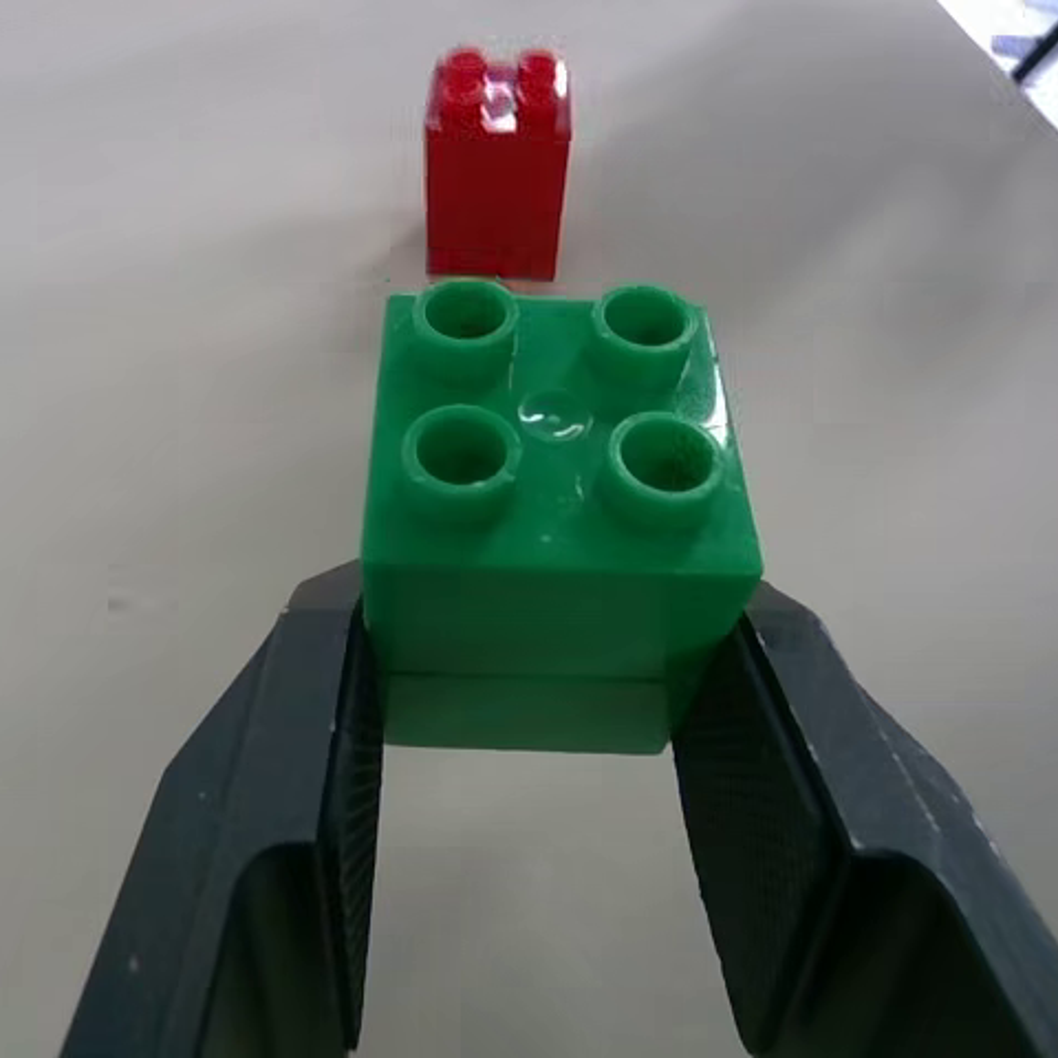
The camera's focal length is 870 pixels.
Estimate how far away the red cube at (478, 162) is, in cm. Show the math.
Actual span: about 3.3 cm
Endpoints: (427, 161), (565, 166)
Span in pixels = sqrt((565 - 427)^2 + (166 - 161)^2) = 138 px
Depth = focal length * actual span / span in pixels = 870 * 3.3 / 138 = 20.8 cm
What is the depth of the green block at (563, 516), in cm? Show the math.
Actual span: about 3.3 cm
Endpoints: (366, 509), (751, 524)
Span in pixels = sqrt((751 - 366)^2 + (524 - 509)^2) = 385 px
Depth = focal length * actual span / span in pixels = 870 * 3.3 / 385 = 7.5 cm
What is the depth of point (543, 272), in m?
0.221
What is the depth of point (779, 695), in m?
0.070
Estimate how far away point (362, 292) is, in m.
0.217
